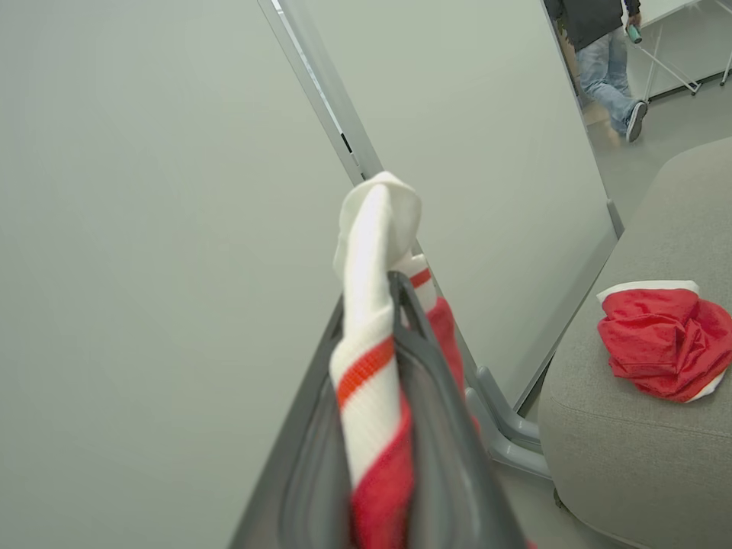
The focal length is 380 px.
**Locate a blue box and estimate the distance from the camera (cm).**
This photo doesn't show any blue box.

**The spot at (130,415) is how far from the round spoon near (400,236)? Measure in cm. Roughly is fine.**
I can't tell, because I don't see any round spoon.

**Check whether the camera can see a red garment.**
Yes.

